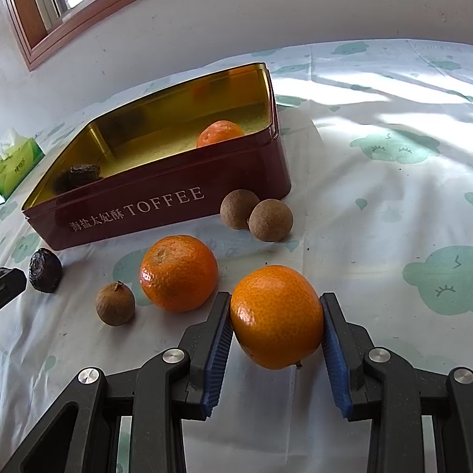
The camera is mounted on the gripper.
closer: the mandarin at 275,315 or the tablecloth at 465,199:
mandarin
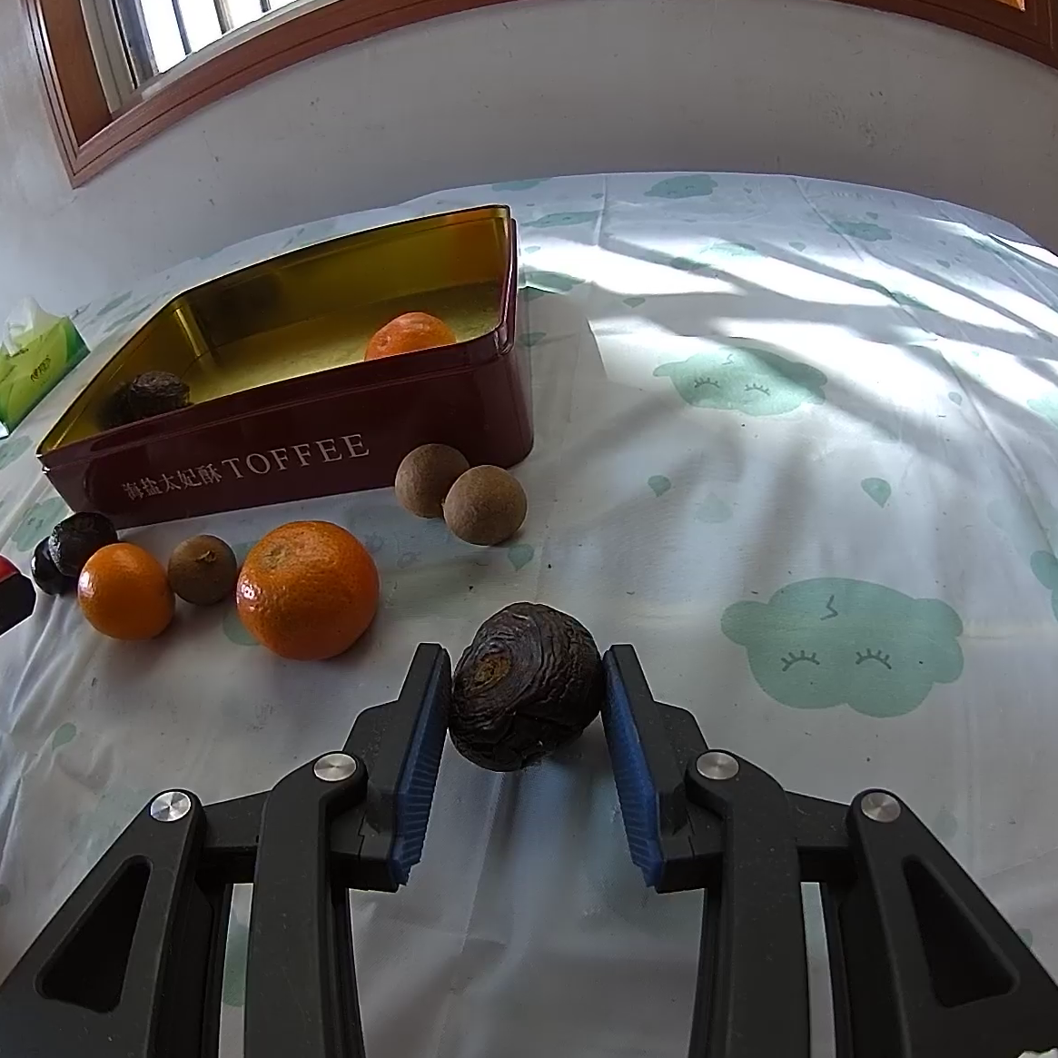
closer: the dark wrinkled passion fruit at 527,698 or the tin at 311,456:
dark wrinkled passion fruit
